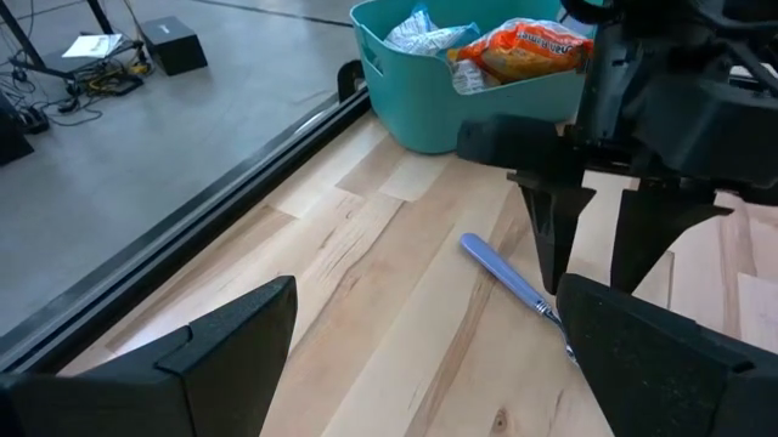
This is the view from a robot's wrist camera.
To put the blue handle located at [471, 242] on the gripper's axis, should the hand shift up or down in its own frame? Down.
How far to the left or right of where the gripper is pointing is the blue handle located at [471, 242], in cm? Right 5.5 cm.
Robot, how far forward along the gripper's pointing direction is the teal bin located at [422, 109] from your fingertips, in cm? 30.4 cm.
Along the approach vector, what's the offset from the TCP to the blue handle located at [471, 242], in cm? 21.1 cm.
